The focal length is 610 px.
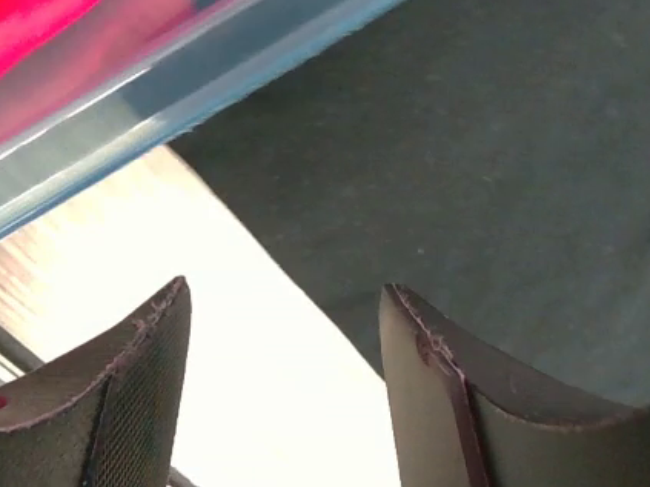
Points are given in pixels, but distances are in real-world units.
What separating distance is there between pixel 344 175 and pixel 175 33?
0.357 feet

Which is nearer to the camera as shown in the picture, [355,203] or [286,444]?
[355,203]

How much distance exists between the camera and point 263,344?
231 mm

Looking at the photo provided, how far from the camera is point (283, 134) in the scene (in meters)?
0.191

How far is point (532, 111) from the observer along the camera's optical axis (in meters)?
0.212

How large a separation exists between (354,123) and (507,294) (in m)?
0.106

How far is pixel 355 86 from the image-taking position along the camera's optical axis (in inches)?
7.45

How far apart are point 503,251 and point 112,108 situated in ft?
0.578

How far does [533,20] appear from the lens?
7.66 inches

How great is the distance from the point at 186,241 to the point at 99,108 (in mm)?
101

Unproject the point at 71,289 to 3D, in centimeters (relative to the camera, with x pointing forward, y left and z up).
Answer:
(19.7, 8.4, -1.5)

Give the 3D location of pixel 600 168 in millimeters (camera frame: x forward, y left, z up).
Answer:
(233, -105, 29)

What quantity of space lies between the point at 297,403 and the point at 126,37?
0.158 m

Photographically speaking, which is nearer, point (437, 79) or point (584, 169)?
point (437, 79)

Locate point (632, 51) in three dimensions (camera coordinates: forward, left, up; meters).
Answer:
(0.211, -0.107, 0.067)

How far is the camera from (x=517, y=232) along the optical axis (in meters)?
0.238

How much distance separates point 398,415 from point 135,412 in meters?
0.053

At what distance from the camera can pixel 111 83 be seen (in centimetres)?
10.2

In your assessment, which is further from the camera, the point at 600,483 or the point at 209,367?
the point at 209,367

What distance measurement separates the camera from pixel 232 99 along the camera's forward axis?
0.106 metres

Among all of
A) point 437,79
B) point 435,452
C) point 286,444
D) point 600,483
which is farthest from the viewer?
point 286,444

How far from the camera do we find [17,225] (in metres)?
0.106

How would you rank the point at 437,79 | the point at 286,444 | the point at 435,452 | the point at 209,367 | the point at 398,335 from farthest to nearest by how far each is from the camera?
the point at 286,444
the point at 209,367
the point at 437,79
the point at 398,335
the point at 435,452
